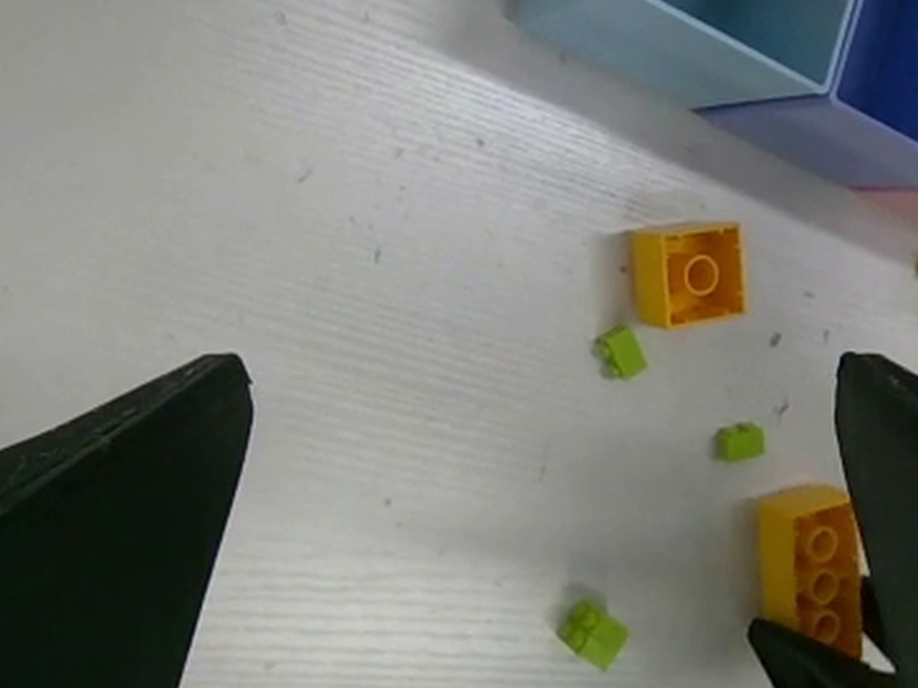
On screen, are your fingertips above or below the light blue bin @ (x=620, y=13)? below
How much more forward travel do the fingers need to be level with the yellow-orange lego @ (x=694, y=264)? 13.0 centimeters
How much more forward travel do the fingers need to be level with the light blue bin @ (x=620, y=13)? 13.9 centimeters
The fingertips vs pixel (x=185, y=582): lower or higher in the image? higher
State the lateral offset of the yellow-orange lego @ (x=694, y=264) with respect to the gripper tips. right 4.7 centimeters
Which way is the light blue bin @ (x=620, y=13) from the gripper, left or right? right
